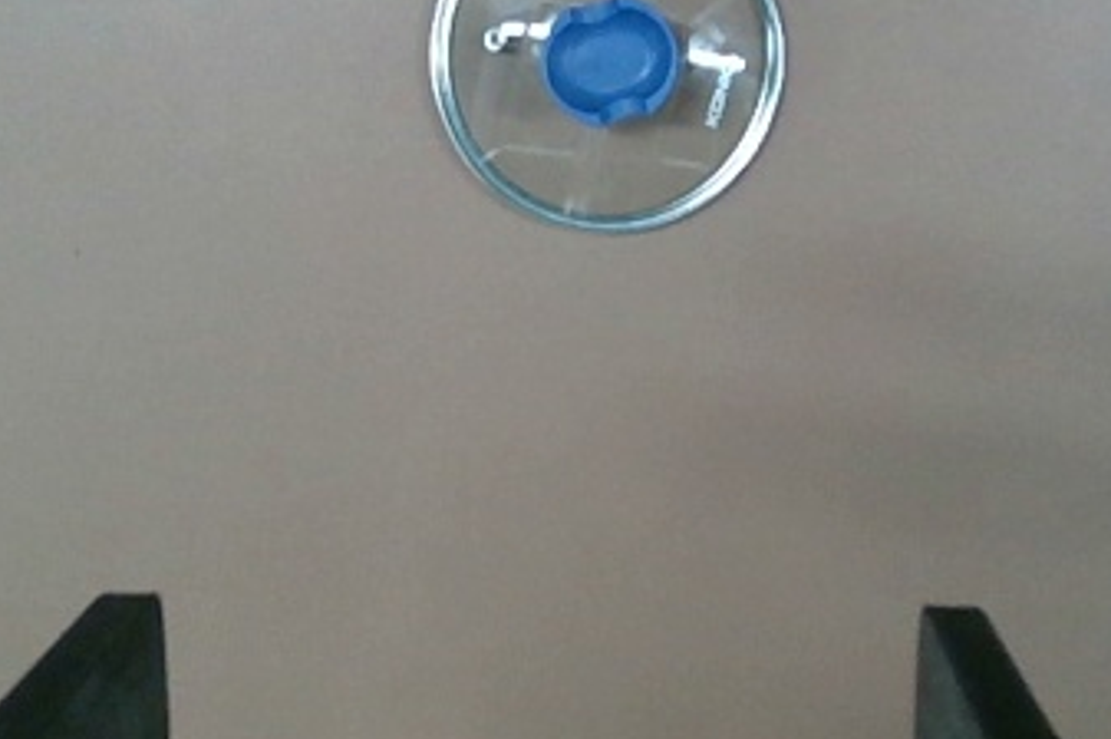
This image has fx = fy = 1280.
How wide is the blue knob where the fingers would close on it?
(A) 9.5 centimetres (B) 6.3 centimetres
(B)
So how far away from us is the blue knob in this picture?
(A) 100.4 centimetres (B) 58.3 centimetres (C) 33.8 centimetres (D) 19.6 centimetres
(B)
